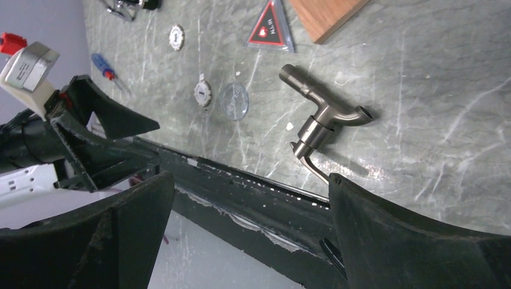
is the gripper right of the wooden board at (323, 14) No.
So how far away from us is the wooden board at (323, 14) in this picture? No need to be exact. It's 25 cm away.
